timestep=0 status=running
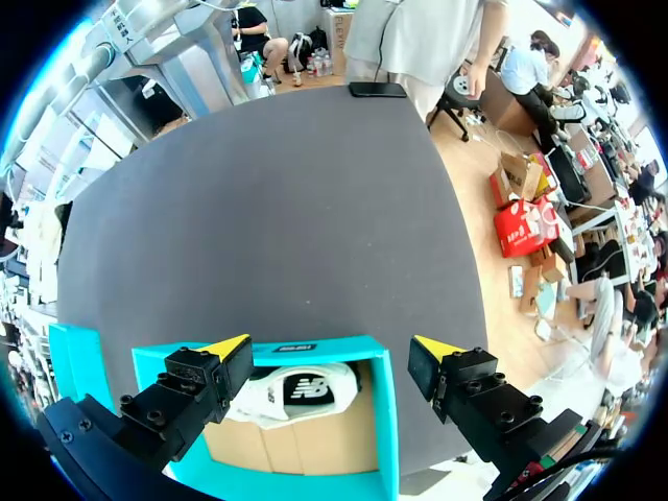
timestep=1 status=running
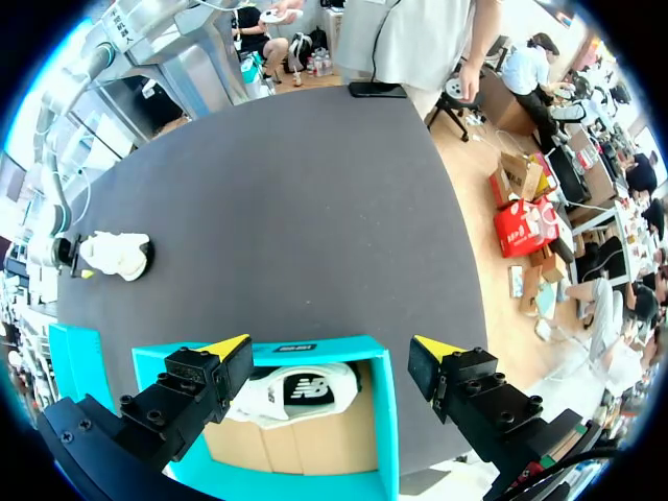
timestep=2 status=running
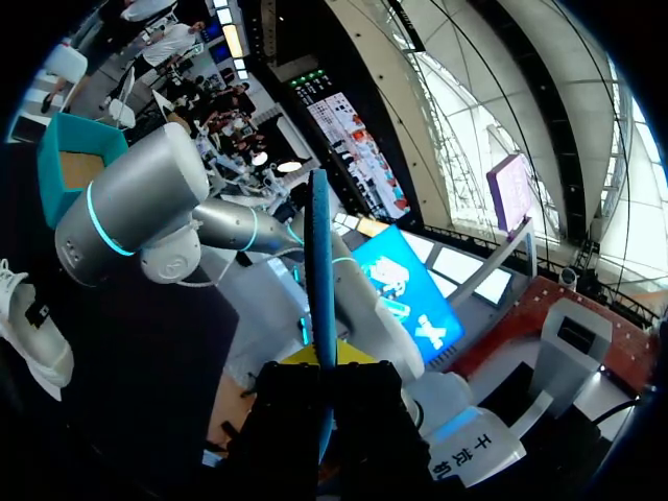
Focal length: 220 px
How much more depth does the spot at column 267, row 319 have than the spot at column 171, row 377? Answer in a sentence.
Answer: Along the optical axis, the spot at column 267, row 319 is offset behind the spot at column 171, row 377 by 269.8 cm.
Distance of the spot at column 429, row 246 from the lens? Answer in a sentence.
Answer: The camera is separated from the spot at column 429, row 246 by 406.0 cm.
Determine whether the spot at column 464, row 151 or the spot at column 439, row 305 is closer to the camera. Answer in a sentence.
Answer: Of the spot at column 439, row 305 and the spot at column 464, row 151, the one nearer the lens is the spot at column 439, row 305.
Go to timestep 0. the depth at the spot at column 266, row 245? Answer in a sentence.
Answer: The spot at column 266, row 245 is at a depth of 39.0 cm.
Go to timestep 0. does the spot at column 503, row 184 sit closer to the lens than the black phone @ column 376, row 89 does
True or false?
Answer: false
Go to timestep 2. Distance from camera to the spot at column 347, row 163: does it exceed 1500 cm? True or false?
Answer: false
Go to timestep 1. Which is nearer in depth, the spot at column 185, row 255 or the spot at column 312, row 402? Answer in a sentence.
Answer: In the depth comparison of the spot at column 185, row 255 and the spot at column 312, row 402, the closer one is the spot at column 312, row 402.
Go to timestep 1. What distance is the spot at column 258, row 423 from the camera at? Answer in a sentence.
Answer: The spot at column 258, row 423 sits 21.9 cm from the camera.
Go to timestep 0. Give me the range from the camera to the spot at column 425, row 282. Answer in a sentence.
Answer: Judging by eye, the spot at column 425, row 282 is 36.4 cm from the camera.
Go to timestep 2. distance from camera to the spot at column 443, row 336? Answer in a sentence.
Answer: The spot at column 443, row 336 is at a depth of 144.0 cm.
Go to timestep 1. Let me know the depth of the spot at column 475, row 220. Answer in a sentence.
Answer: The camera sees the spot at column 475, row 220 at a depth of 120.0 cm.
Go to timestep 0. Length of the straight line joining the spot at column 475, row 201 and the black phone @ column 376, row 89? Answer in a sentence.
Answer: The 3D distance between the spot at column 475, row 201 and the black phone @ column 376, row 89 comes to 112.7 cm.
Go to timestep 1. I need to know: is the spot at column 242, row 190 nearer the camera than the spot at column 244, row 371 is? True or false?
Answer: false
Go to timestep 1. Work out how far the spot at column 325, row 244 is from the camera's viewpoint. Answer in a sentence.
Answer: The estimated depth of the spot at column 325, row 244 from the camera is 38.7 cm.
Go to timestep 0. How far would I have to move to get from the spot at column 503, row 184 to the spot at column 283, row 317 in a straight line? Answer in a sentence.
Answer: The 3D distance between the spot at column 503, row 184 and the spot at column 283, row 317 comes to 150.7 cm.
